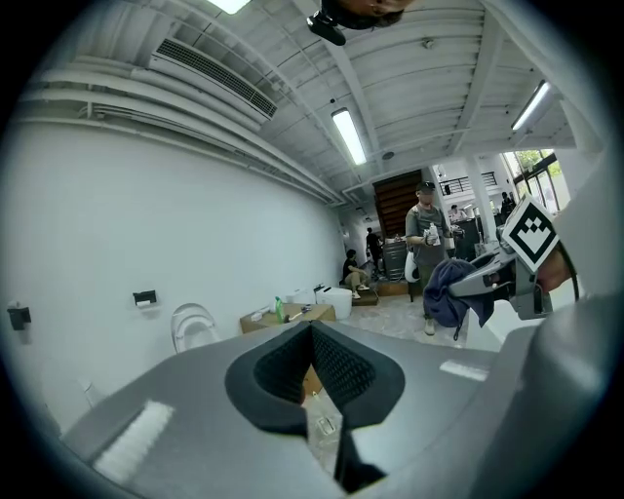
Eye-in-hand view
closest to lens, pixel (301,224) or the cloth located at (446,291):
the cloth located at (446,291)
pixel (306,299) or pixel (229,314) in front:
pixel (229,314)
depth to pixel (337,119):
123 cm
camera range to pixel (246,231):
165 cm
